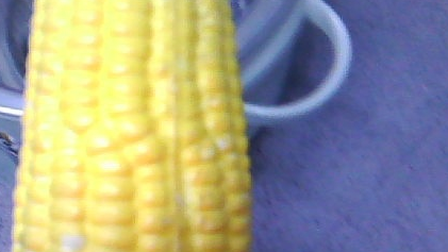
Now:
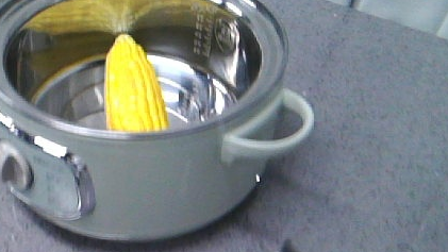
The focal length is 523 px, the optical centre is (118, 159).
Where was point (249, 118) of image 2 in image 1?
[253, 63]
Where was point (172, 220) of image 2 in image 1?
hidden
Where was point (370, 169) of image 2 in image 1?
[430, 65]
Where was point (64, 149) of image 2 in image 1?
out of view
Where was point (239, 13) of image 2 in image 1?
out of view
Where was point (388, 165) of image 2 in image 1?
out of view
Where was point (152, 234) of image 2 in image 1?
hidden
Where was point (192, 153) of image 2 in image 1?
hidden
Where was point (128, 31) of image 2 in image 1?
out of view
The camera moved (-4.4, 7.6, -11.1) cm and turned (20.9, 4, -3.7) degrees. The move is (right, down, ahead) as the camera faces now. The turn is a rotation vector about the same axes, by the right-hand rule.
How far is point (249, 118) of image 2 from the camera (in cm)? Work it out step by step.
Same point in image 1: (253, 63)
Lens distortion: small
Corrected for the turn = (253, 63) rotated by (-20.9, -4, 3.7) degrees = (214, 264)
Disparity in y = 264 - 118 = 146 px
Pixels from centre = 264 - 159 = 105 px
Depth = (focal length * move down - pixels from centre * move ahead) / disparity = (523 * 7.6 - 105 * (-11.1)) / 146 = (3974.8 - (-1165.5)) / 146 = 5140.3 / 146 = 35.2 cm
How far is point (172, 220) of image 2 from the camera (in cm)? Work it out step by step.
Same point in image 1: hidden, so can't triangulate
Depth ≈ 39.2 cm
